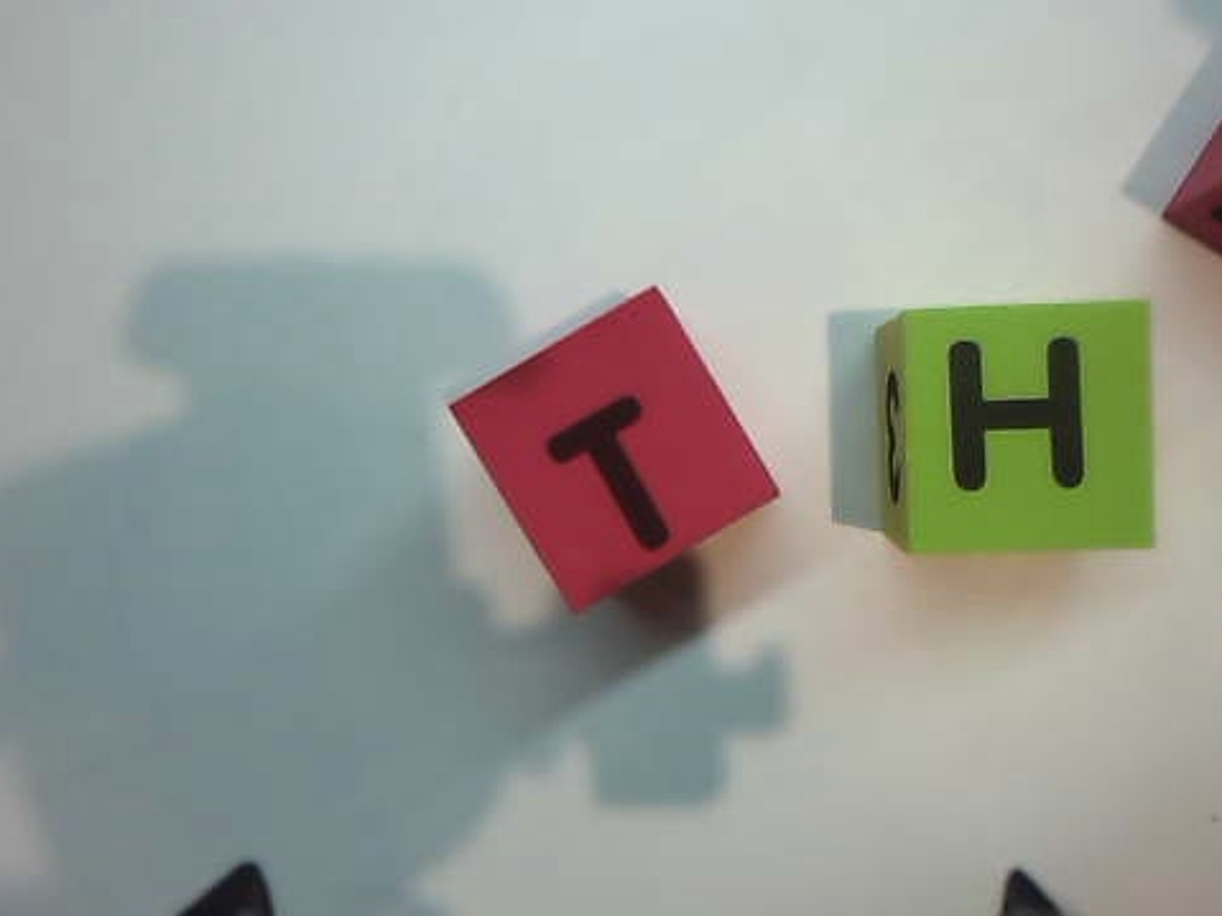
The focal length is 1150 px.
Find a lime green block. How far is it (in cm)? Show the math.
Location: (1014, 406)
Edges: (1012, 307), (1019, 549)
Apparent span = sqrt((1019 - 1012)^2 + (549 - 307)^2) = 242 px
Physical span: about 5.0 cm
Distance = focal length * physical span / apparent span = 1150 * 5.0 / 242 = 23.8 cm
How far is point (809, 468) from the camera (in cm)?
28.7
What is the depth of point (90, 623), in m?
0.288
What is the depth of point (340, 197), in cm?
28.7
